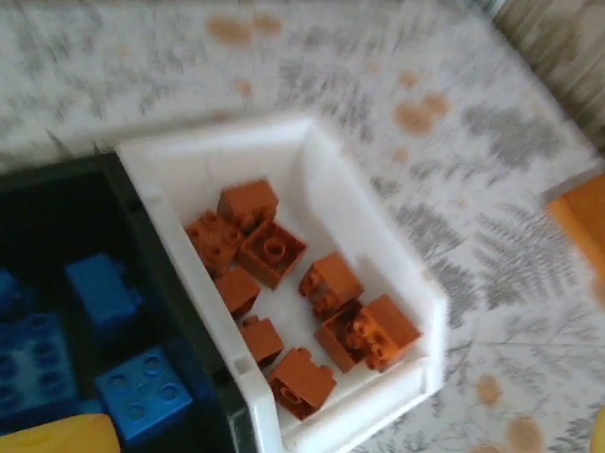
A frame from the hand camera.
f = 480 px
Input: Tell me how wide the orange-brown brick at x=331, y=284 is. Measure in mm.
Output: 33mm
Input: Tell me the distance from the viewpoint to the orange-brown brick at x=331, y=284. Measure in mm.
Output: 288mm
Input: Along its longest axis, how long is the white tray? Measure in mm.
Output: 184mm
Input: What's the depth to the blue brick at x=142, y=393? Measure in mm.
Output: 214mm
